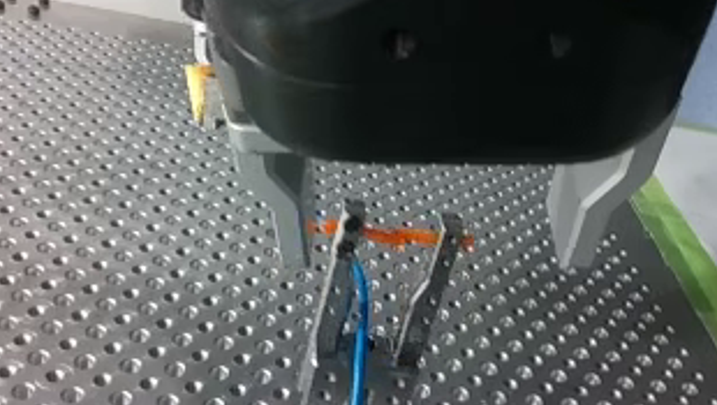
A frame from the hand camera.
Looking through the camera, point (10, 5) is about 658 mm away.
Out of the clip at (429, 297) and point (658, 225), the one further from the camera is point (658, 225).
With point (484, 378) set to zero depth, point (248, 225) sits at 74 mm.
The distance between the lens and point (708, 352) is 423 mm.
Of point (179, 260) and point (648, 227), the one with the larger depth is point (648, 227).
